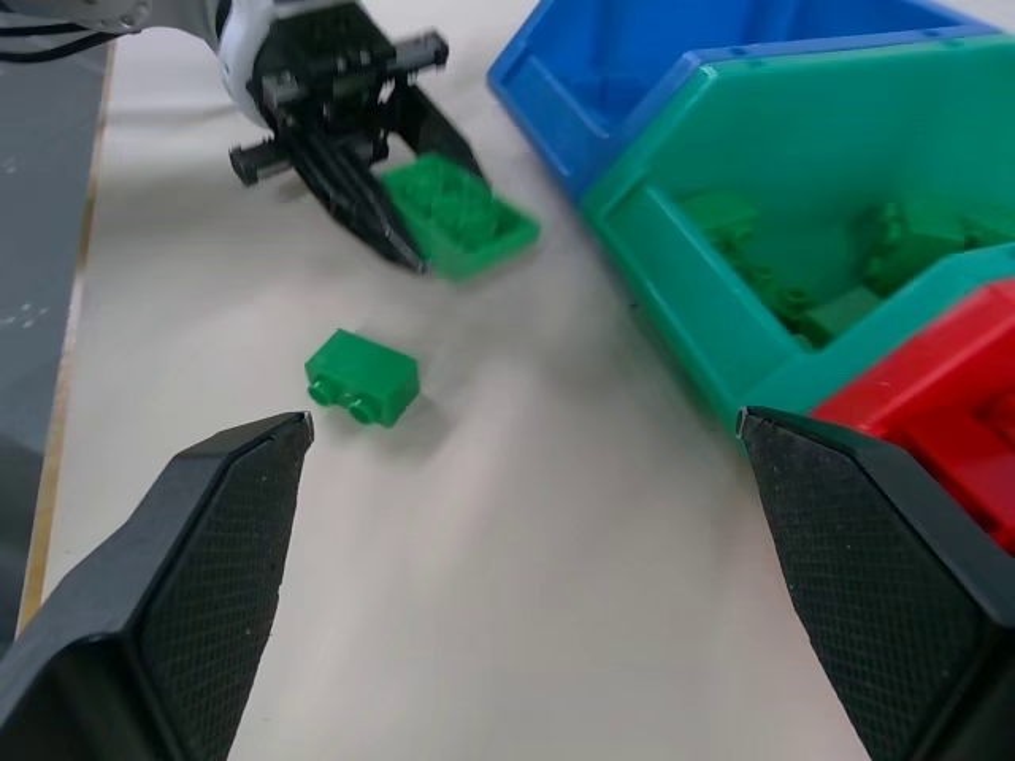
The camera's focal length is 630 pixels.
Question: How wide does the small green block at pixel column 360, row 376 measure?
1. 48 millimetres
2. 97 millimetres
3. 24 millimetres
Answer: 3.

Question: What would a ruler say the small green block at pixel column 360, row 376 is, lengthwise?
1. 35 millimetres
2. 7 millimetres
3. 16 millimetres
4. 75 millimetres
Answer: 1.

